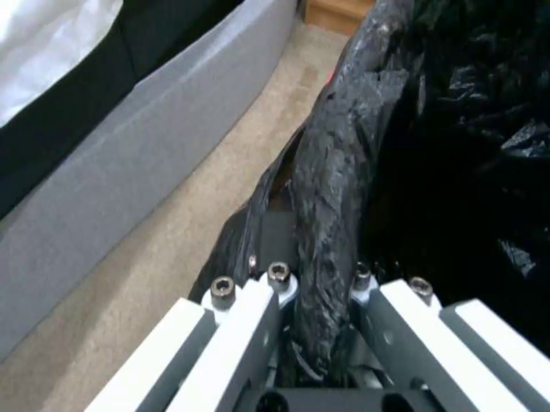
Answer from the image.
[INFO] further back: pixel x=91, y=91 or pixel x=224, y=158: pixel x=224, y=158
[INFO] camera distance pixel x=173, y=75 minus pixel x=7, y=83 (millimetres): 247
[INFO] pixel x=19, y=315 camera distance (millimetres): 412
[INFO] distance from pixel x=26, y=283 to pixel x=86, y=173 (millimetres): 145
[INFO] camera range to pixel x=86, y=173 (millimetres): 415
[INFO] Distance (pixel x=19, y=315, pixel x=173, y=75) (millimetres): 369
